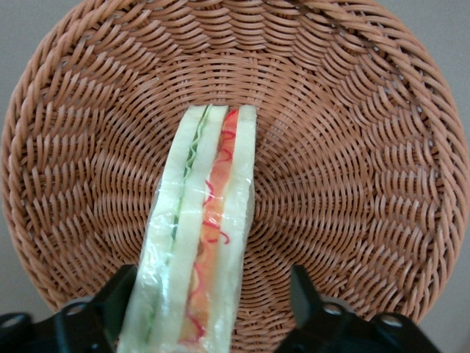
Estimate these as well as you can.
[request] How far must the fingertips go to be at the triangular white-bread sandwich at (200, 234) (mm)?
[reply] 37
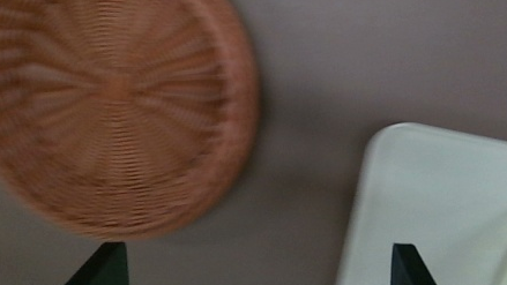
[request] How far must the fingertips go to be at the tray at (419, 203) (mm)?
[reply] 317
